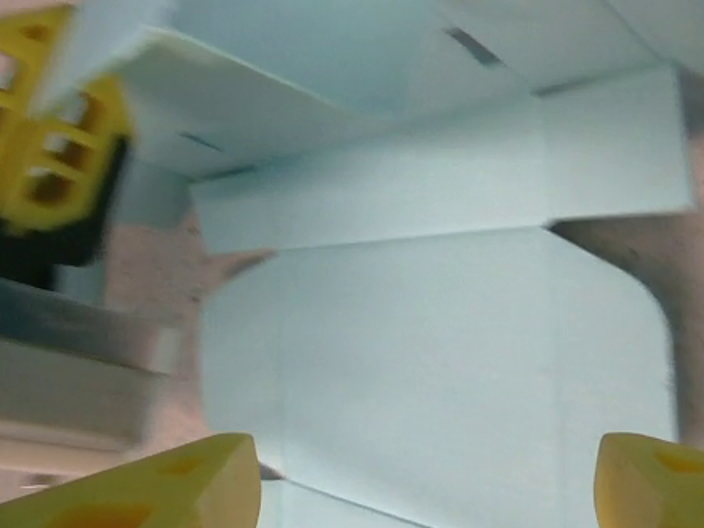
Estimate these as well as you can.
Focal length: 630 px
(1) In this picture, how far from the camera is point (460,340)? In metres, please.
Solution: 0.224 m.
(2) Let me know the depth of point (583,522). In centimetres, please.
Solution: 19.5 cm.
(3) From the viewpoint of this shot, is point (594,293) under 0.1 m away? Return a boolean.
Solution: False
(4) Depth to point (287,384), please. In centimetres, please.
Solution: 28.6 cm.
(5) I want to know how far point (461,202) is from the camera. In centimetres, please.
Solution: 21.6 cm.
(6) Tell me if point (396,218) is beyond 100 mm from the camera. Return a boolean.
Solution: True
